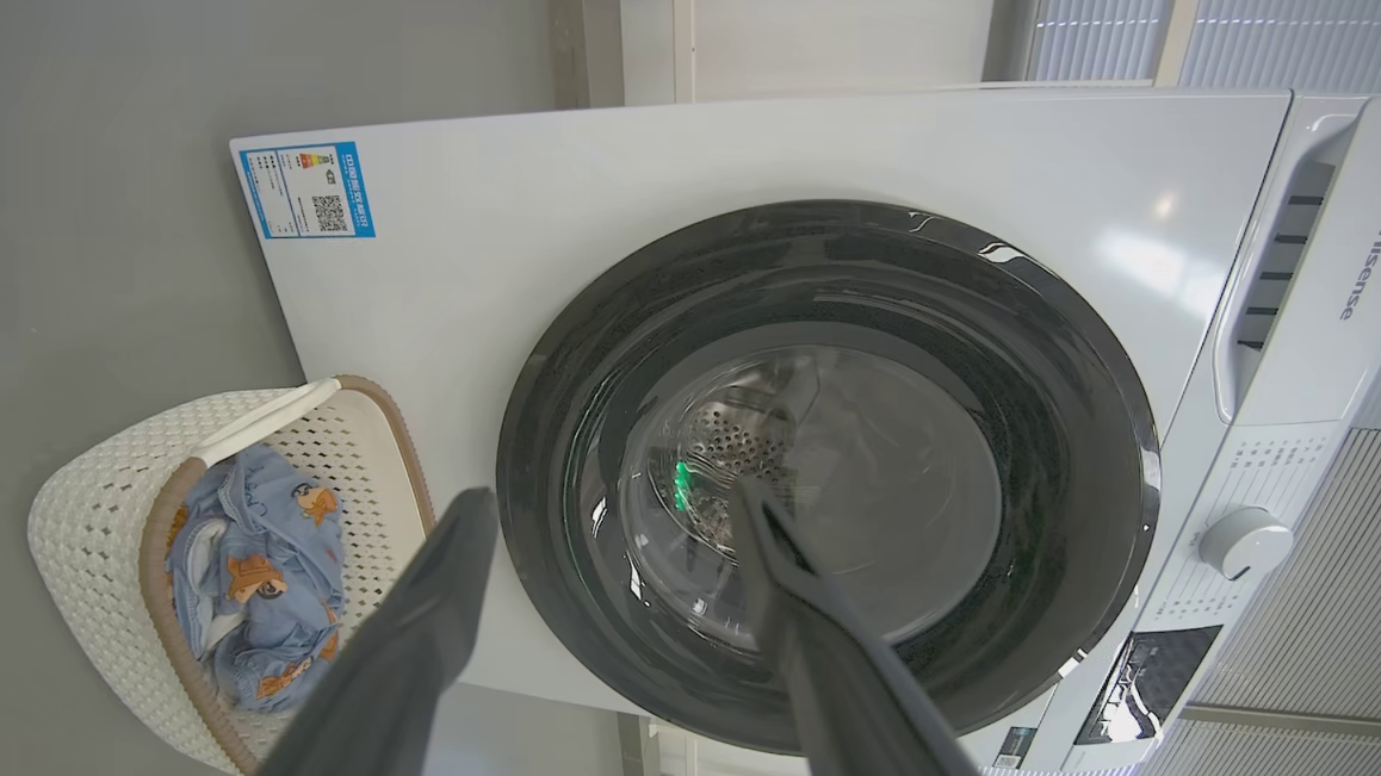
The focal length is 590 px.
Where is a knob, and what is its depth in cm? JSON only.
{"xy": [1240, 541], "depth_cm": 37.1}
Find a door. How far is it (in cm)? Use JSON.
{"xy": [583, 372], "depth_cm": 39.8}
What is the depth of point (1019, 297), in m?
0.311
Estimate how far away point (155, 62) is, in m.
0.376
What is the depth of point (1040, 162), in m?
0.312
